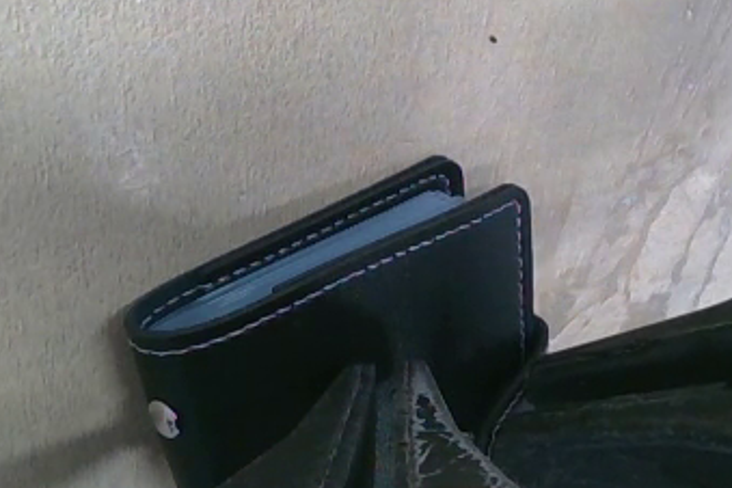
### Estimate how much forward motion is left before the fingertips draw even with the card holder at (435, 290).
1.6 cm

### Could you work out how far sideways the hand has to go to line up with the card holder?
0.9 cm to the right

